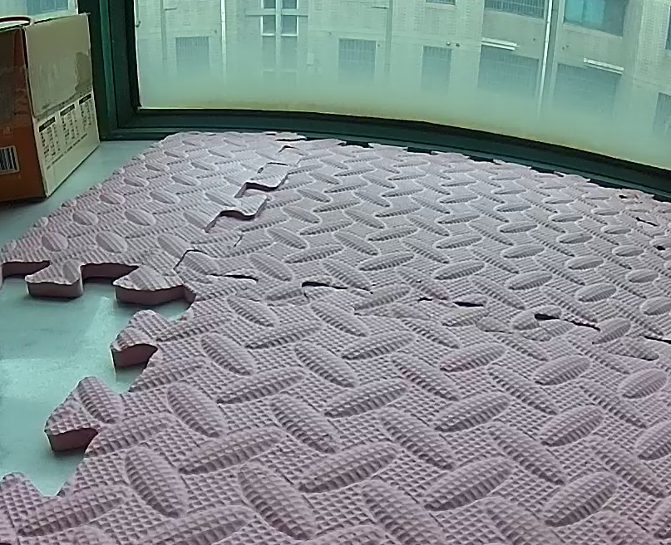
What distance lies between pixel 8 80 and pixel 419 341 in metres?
0.361

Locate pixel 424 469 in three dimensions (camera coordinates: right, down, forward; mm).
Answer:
(29, 63, 191)

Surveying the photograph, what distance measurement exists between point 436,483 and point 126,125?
1.814 ft

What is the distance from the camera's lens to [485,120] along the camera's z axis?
1.952ft

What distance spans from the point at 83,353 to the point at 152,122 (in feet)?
1.370

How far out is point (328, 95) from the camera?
0.614 m

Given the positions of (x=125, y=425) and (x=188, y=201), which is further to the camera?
(x=188, y=201)

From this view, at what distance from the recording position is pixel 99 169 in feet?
1.716

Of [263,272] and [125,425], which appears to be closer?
[125,425]

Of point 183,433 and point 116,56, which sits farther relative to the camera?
point 116,56

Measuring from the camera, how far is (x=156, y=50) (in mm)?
616

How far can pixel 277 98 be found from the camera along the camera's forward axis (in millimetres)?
622

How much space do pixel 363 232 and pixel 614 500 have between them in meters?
0.220

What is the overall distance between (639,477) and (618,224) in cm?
27.7

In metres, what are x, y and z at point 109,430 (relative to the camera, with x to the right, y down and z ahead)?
(-0.079, 0.053, 0.200)

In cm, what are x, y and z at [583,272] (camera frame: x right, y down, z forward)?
(14.3, -0.6, 34.1)

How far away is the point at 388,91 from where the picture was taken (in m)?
0.601

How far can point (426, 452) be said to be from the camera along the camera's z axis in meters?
0.199

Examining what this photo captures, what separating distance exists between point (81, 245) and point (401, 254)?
183 millimetres

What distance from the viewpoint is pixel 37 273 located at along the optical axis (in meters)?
0.314

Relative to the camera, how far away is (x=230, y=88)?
0.626 meters

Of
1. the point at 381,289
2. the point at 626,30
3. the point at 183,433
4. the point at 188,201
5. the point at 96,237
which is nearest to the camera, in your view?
the point at 183,433

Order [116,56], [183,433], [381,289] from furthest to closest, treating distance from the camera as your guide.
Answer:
[116,56] > [381,289] > [183,433]
